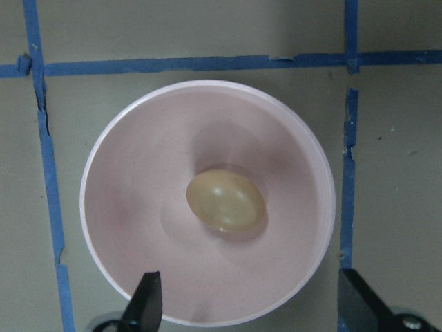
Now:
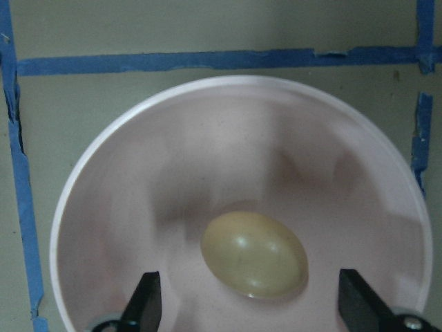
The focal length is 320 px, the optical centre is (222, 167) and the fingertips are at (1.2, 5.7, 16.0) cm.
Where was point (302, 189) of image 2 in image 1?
[260, 157]
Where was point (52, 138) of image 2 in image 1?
[71, 124]
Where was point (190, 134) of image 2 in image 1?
[176, 119]
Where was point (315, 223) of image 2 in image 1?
[270, 181]
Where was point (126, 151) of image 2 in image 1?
[129, 133]
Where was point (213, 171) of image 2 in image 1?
[194, 147]
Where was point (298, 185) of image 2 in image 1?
[257, 154]
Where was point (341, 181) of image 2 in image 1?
[285, 153]
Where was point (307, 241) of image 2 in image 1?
[265, 192]
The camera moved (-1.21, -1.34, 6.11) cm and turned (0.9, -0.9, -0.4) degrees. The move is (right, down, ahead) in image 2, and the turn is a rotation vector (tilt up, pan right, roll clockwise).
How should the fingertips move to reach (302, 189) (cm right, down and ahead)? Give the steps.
Match in image 1: (260, 157)
Lens distortion: small
Corrected for the turn = (260, 157) rotated by (-0.9, 0.9, 0.4) degrees = (265, 162)
Parallax in x = 265 - 302 = -37 px
Pixels from centre = 265 - 222 = 43 px
Depth = (focal length × move right - pixels from centre × move ahead) / parallax = (320 × (-1.21) - 43 × 6.11) / (-37) = (-387.2 - 262.73) / (-37) = -649.93 / (-37) = 17.6 cm
Right of the camera = (x - centre x) × depth / focal length = (302 - 222) × 17.6 / 320 = 4.4 cm
Down from the camera = (y - centre y) × depth / focal length = (189 - 167) × 17.6 / 320 = 1.2 cm
From the fingertips = (right, down, depth) - fingertips = (4.4, 1.2, 17.6) - (1.2, 5.7, 16.0) = (3.2, -4.5, 1.6) cm
If I closed now, would that point be between the fingertips? no
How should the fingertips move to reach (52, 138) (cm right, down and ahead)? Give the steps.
Match in image 1: (71, 124)
Lens distortion: small
Corrected for the turn = (71, 124) rotated by (-0.9, 0.9, 0.4) degrees = (78, 128)
Parallax in x = 78 - 52 = 26 px
Pixels from centre = 78 - 222 = -144 px
Depth = (focal length × move right - pixels from centre × move ahead) / parallax = (320 × (-1.21) - (-144) × 6.11) / 26 = (-387.2 - (-879.84)) / 26 = 492.64 / 26 = 18.9 cm
Right of the camera = (x - centre x) × depth / focal length = (52 - 222) × 18.9 / 320 = -10.0 cm
Down from the camera = (y - centre y) × depth / focal length = (138 - 167) × 18.9 / 320 = -1.7 cm
From the fingertips = (right, down, depth) - fingertips = (-10.0, -1.7, 18.9) - (1.2, 5.7, 16.0) = (-11.2, -7.4, 2.9) cm
If I closed now, would that point be between the fingertips? no
